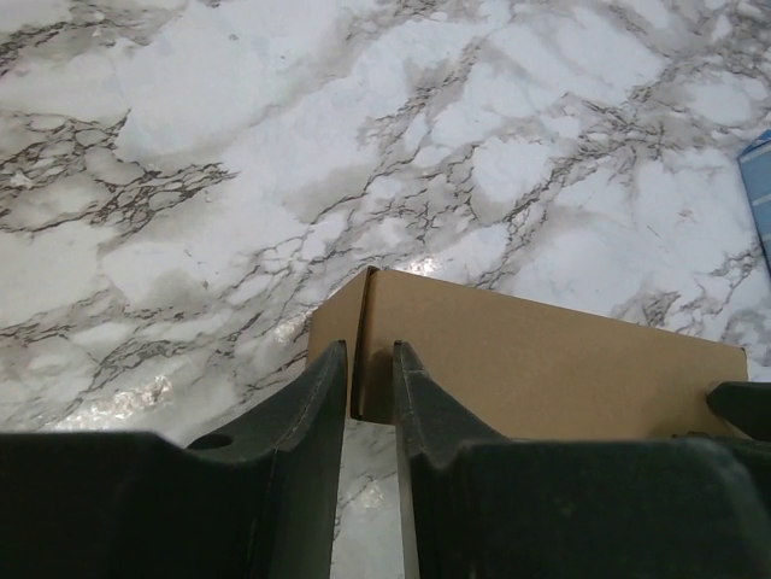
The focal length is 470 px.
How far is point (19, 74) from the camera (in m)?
0.22
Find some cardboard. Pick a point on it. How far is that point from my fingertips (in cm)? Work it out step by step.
Where the fingertips would meet: at (368, 355), depth ≈ 14.9 cm
Cardboard: at (547, 373), depth ≈ 17.2 cm
Forward = object depth - fingertip depth = 17.2 - 14.9 = 2.3 cm
Right of the fingertips ≈ 6.4 cm
Down from the fingertips ≈ 1.0 cm
Total distance = sqrt(forward^2 + right^2 + down^2) = sqrt(2.3^2 + 6.4^2 + 1.0^2) = 6.9 cm
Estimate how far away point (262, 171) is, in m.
0.25
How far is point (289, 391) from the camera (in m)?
0.10
